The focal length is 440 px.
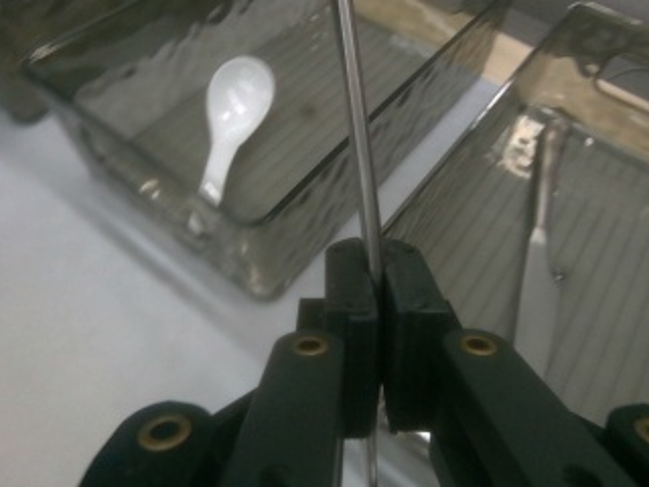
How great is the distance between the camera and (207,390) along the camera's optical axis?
0.688 feet

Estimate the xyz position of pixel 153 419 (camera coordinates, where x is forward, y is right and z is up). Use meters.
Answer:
(0.058, -0.022, -0.023)

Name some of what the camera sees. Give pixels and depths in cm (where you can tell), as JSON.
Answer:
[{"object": "flat metal utensil", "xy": [534, 274], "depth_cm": 24.8}, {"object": "stick", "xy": [357, 132]}]

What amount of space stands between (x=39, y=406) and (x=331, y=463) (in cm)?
20.9

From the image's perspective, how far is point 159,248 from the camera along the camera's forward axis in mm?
249

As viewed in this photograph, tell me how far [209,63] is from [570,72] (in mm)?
247

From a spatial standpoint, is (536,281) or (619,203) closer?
(536,281)

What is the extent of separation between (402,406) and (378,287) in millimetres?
22

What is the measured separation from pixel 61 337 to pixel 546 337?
0.247m

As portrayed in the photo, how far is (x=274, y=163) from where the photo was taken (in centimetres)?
28.2

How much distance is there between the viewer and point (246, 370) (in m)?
0.216

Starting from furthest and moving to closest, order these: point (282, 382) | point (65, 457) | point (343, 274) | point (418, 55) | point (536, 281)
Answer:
point (418, 55) → point (536, 281) → point (65, 457) → point (343, 274) → point (282, 382)

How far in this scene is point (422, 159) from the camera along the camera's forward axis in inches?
11.47

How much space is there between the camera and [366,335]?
7.5cm

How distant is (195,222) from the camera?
0.661ft

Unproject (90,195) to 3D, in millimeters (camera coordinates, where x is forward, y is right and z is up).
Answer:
(266, -141, 29)

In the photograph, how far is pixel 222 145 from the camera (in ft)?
0.883

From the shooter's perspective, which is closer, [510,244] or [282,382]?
[282,382]
